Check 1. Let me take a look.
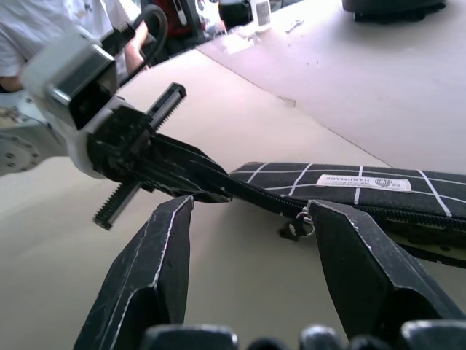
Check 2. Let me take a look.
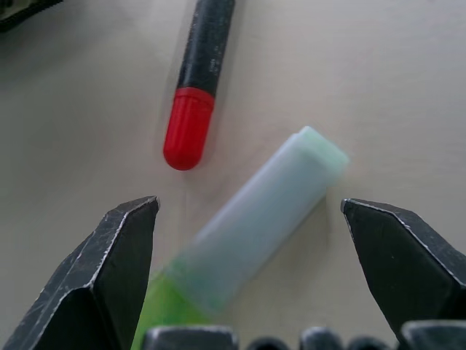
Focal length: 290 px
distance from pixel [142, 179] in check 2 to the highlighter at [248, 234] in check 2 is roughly five centimetres
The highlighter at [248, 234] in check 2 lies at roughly eleven centimetres from the camera.
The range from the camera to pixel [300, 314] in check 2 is ten centimetres.
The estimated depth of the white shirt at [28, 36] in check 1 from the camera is eighty-five centimetres.
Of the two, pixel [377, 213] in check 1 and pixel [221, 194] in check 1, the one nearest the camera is pixel [377, 213] in check 1.
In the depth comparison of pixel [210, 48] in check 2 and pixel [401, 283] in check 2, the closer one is pixel [401, 283] in check 2.
